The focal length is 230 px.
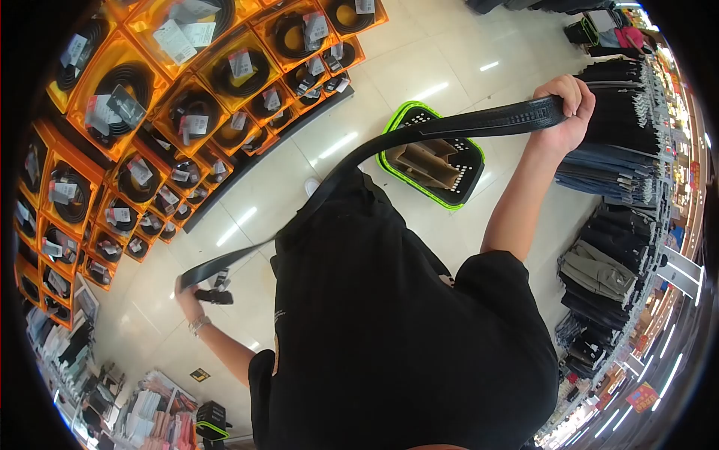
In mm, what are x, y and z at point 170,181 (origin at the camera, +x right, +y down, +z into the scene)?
(-722, -192, 592)

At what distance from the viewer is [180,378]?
1707 millimetres

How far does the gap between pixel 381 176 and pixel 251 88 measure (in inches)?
43.45

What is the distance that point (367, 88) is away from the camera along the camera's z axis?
1224 millimetres

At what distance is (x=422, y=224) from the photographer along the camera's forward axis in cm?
173.0

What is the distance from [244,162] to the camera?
1164 mm

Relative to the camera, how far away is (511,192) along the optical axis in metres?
0.274

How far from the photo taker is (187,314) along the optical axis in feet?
1.297

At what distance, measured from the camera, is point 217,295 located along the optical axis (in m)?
0.543

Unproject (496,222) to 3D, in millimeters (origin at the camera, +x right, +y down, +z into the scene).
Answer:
(199, -19, 320)

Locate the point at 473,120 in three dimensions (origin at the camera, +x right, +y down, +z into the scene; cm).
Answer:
(12.3, -13.3, 22.7)

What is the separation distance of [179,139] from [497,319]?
2.281ft

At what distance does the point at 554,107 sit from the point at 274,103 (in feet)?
2.552

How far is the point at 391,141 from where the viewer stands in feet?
1.256

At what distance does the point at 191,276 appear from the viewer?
1.294ft

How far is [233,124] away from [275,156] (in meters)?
0.649
